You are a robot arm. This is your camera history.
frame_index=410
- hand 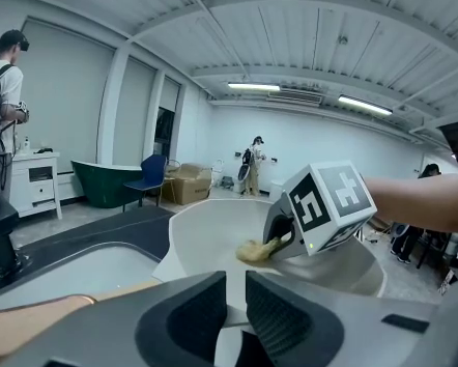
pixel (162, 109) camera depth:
3.53 m
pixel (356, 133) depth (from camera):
3.52 m
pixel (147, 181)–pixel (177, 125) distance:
2.23 m
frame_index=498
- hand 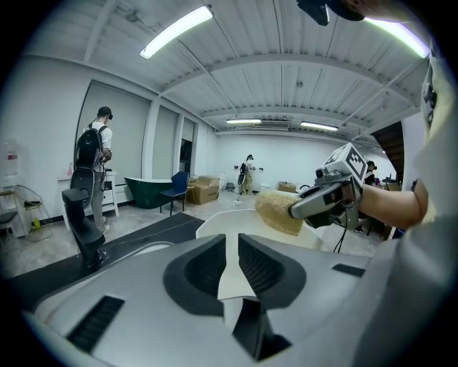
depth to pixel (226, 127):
4.74 m
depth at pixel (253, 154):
4.49 m
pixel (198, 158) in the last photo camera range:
4.09 m
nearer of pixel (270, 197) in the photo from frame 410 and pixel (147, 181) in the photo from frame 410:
pixel (147, 181) in the photo from frame 410
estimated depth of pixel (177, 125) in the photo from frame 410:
3.85 m
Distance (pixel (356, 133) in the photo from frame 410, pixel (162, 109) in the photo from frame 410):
5.10 m
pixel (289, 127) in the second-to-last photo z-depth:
4.16 m
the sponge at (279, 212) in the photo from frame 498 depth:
0.18 m
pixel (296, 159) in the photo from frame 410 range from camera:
4.16 m
